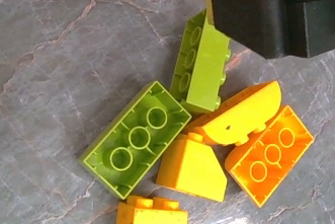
1. What is the longest dimension of the flat green brick at [135, 140], in mm? Leave out the unit.
64
2. would the flat green brick at [135, 140] be more than 80 mm across
no
3. 20 mm wide hole, the yellow slope at [193, 165] pass or not
no
4. Of the orange brick at [269, 155] and the yellow slope at [193, 165], which one is farther from the camera?
orange brick
